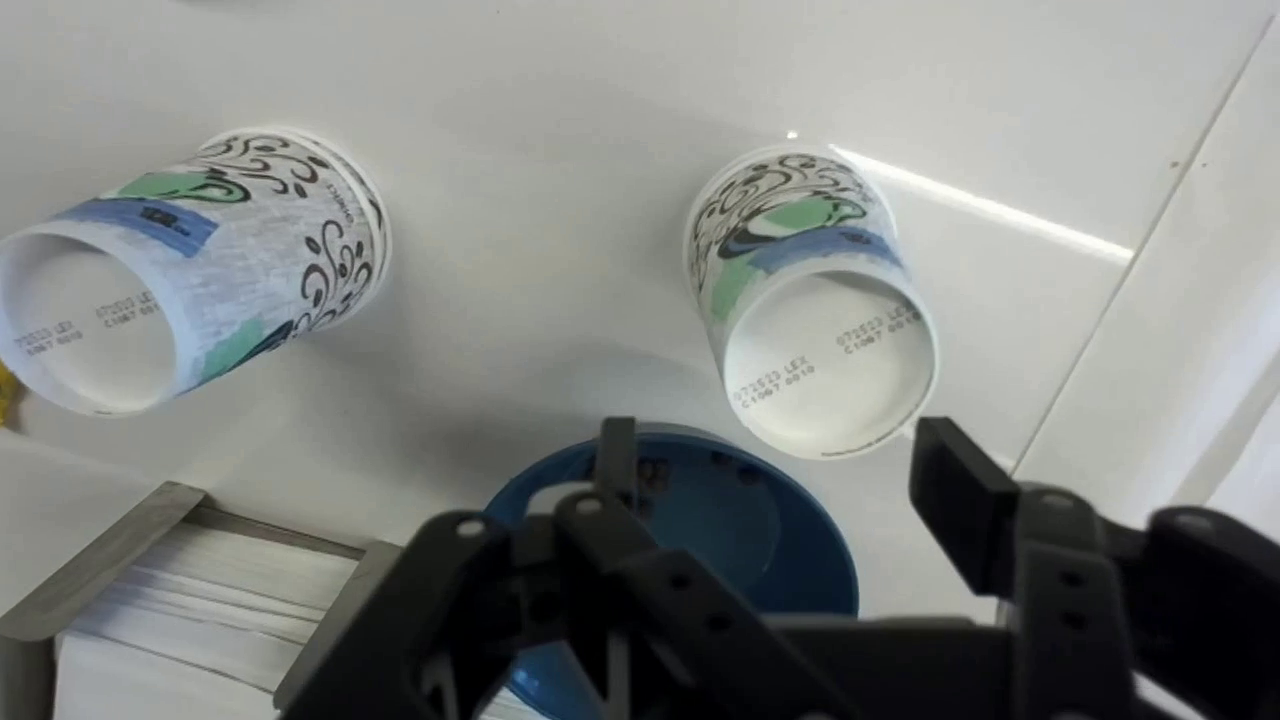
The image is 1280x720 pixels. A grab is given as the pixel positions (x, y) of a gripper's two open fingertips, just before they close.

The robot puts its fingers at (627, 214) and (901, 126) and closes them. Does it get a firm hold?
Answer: No

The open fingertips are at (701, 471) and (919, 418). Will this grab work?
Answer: No

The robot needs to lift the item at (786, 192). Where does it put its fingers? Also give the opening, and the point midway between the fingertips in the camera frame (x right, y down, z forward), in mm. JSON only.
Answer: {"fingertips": [[686, 353], [938, 264]], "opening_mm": 85, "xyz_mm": [53, -18, 240]}

